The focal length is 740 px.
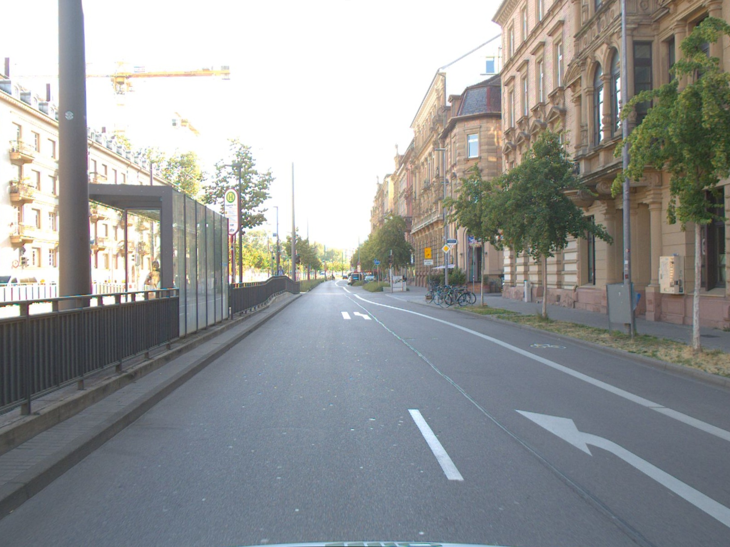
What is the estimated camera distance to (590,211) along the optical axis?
28536mm

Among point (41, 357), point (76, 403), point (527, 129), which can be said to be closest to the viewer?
point (41, 357)

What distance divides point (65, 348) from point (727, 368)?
1032cm

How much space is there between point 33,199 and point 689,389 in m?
59.0

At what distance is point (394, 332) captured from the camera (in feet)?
67.7

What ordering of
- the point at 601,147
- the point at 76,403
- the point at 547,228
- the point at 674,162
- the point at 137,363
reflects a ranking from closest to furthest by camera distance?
the point at 76,403, the point at 137,363, the point at 674,162, the point at 547,228, the point at 601,147

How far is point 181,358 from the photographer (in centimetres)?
1233

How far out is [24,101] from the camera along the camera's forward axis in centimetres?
6190

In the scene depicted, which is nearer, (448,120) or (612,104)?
(612,104)

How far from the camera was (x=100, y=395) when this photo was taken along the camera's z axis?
800cm

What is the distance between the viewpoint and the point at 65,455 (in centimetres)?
574

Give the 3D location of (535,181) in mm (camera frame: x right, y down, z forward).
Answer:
(5335, -2741, 23160)

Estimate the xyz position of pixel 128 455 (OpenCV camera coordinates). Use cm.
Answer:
(-202, 148, 625)

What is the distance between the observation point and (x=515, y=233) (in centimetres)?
2264

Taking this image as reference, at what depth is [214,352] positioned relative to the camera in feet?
43.7

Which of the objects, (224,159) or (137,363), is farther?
(224,159)

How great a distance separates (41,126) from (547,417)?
6481 cm

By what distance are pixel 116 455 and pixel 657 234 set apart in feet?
64.3

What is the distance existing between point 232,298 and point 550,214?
1001cm

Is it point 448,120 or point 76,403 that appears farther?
point 448,120

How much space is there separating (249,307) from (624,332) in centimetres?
1183

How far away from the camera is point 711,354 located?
13849mm

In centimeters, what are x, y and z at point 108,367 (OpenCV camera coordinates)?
(-303, 106, 864)
